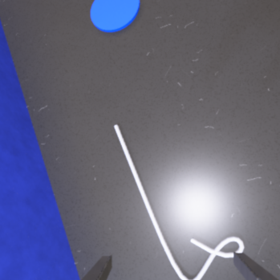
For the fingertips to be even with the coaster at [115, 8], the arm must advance 0.247 m.
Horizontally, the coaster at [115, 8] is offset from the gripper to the left.
